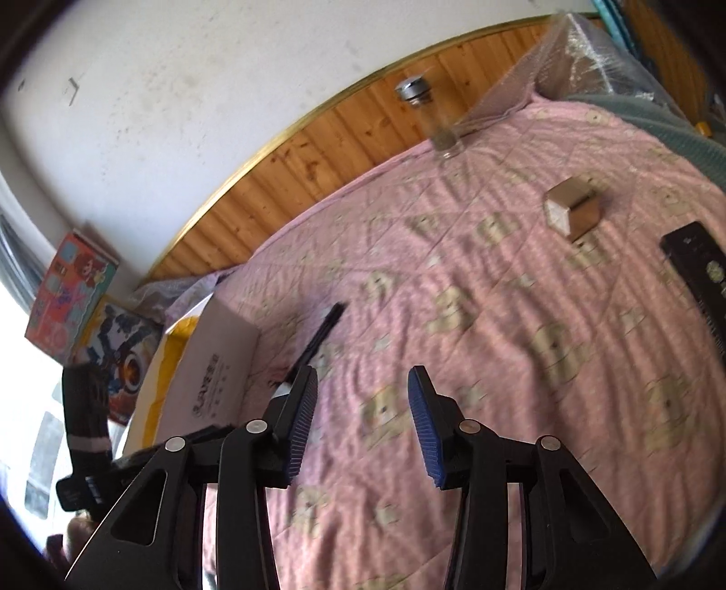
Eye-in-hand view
### Report the depth value at the small tan box at (573, 212). No need to be exact.
That's 215 millimeters.

### Judging from the image, how far is the pink bear-print quilt at (477, 363) from the spot at (333, 76)? No need to be exact.
Just about 648 millimeters.

### Estimate the distance that separates the black marker at (322, 334) and the white cardboard box at (218, 381). No need to be exact.
Estimated: 183 millimeters.

